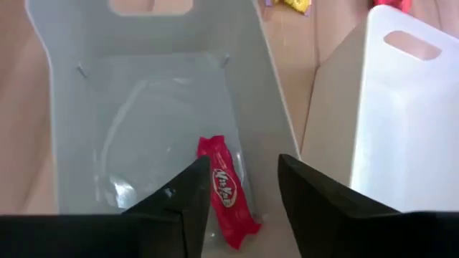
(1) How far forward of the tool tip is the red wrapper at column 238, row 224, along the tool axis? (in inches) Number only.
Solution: 1.8
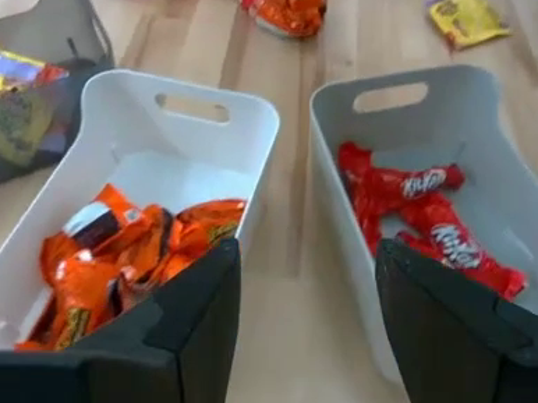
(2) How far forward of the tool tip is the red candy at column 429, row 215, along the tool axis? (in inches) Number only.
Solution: 7.6
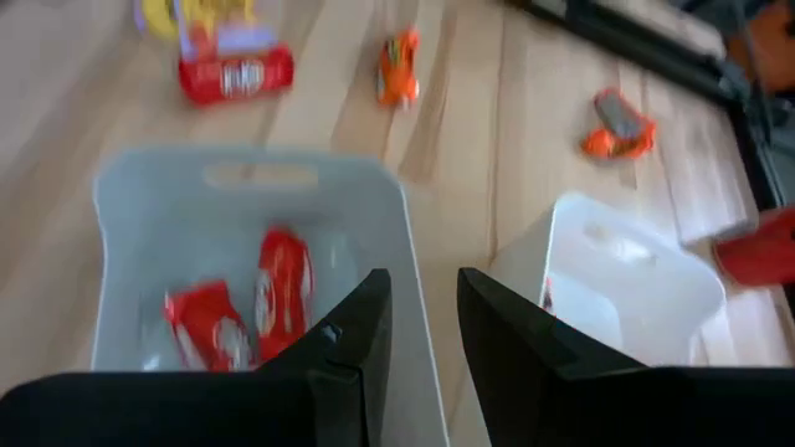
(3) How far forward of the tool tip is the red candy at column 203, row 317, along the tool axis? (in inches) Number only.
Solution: 3.3
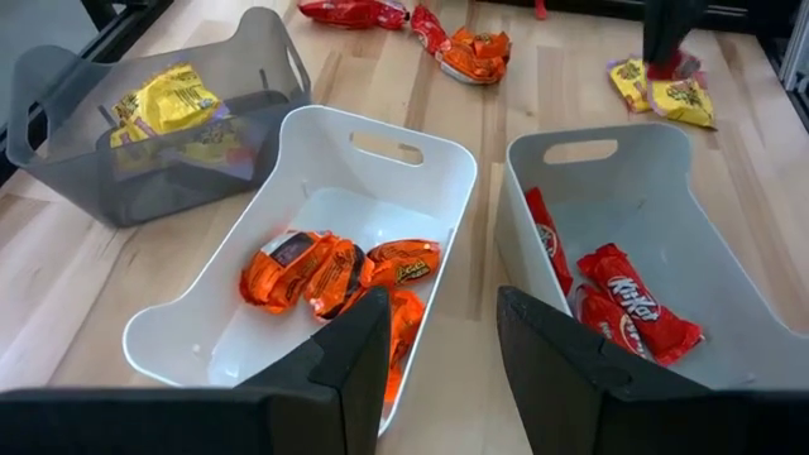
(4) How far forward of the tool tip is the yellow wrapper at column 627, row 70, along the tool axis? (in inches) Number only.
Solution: 14.7
